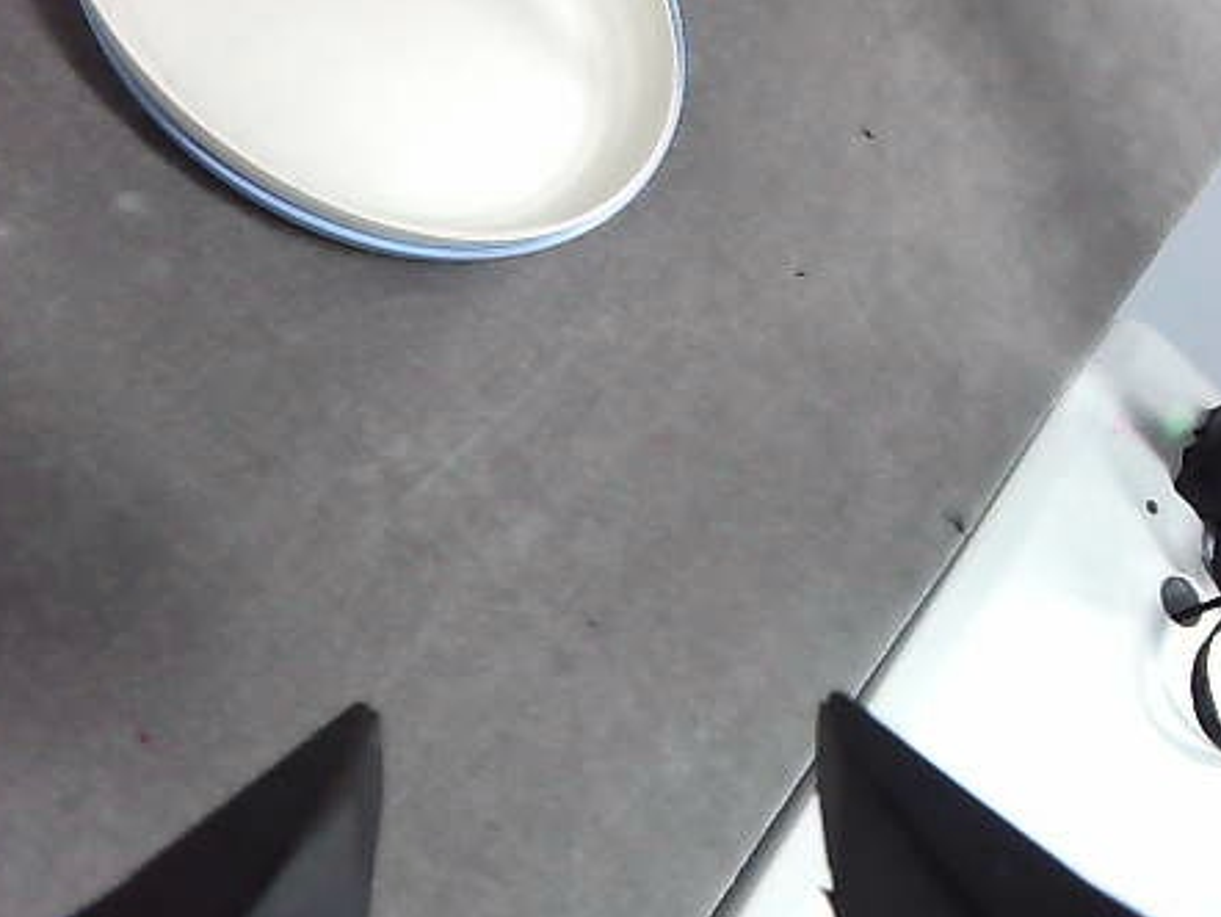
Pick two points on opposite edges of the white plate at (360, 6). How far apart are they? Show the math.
Real size ≈ 19.5 cm
Edges: (87, 16), (680, 16)
Size in pixels = 680 - 87 = 593 px
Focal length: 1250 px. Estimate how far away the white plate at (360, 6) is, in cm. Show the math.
Distance = focal length * real size / size in pixels = 1250 * 19.5 / 593 = 41.1 cm
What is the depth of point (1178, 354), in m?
0.535
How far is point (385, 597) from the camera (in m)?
0.350
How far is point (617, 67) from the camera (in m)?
0.439
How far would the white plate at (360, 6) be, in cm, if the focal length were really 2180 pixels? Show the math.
Distance = focal length * real size / size in pixels = 2180 * 19.5 / 593 = 71.7 cm
